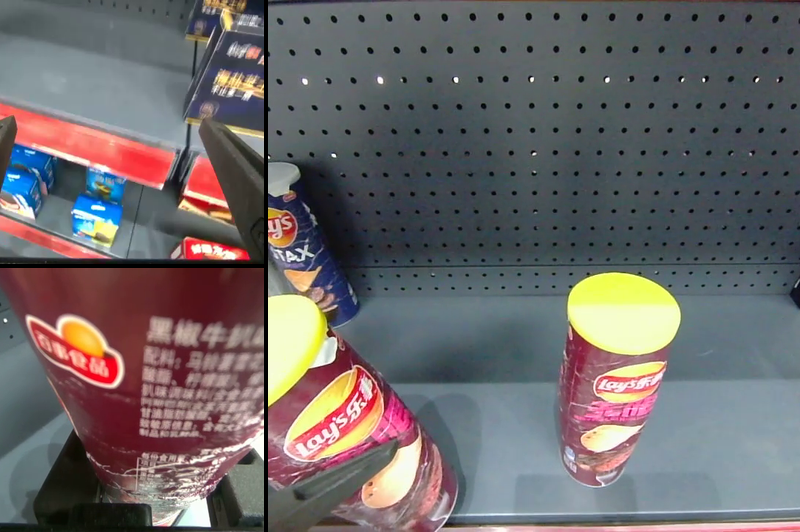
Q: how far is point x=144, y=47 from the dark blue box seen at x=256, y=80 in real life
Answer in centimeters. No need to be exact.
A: 18
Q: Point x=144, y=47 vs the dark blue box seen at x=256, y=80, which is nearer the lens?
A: dark blue box seen at x=256, y=80
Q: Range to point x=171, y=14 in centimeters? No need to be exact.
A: 43
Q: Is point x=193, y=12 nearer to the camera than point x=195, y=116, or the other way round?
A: point x=195, y=116
